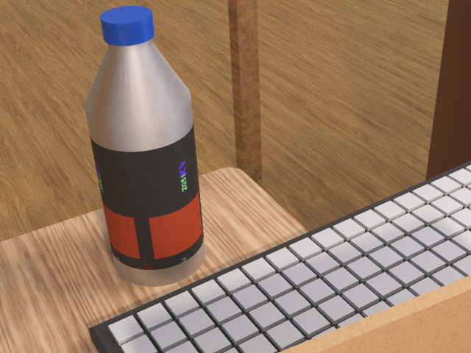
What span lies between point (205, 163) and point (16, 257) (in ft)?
5.248

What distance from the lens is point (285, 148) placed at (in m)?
2.139

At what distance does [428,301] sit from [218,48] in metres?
2.661

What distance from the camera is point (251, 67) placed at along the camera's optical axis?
178.3 centimetres

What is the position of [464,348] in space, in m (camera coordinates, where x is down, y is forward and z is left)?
(0.074, 0.289, -0.098)

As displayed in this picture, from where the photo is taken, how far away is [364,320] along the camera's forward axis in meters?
0.257

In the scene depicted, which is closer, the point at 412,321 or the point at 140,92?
the point at 412,321

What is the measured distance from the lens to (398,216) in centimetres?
48.4

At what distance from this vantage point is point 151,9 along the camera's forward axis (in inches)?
130.67

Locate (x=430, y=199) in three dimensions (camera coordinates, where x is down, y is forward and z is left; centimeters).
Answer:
(1.7, 49.6, -14.4)

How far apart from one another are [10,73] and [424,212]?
2.530 m

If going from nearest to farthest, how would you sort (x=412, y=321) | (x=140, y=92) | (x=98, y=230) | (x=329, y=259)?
1. (x=412, y=321)
2. (x=140, y=92)
3. (x=329, y=259)
4. (x=98, y=230)

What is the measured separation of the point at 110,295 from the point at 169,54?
246.1 cm

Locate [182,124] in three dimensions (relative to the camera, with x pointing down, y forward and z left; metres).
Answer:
(-0.031, 0.405, 0.032)

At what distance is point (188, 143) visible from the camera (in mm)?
417

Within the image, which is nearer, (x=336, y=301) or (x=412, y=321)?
(x=412, y=321)

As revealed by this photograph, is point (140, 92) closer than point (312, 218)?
Yes

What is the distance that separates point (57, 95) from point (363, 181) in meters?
1.239

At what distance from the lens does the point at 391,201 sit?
49.6cm

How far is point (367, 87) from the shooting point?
8.119ft

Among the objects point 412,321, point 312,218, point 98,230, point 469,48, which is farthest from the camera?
point 312,218

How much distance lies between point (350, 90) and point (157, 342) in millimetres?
2162

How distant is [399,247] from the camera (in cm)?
45.1
